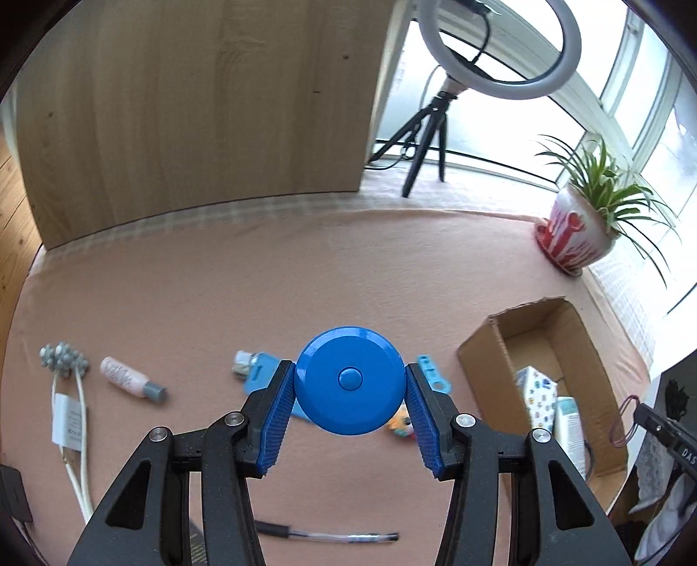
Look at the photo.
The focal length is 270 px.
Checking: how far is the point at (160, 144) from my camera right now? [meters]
0.233 m
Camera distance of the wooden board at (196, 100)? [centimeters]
21.1 cm
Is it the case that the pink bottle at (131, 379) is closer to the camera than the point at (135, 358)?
yes
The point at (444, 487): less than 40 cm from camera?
yes
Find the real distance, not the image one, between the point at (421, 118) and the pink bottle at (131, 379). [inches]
20.7 in
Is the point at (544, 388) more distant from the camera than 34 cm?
no
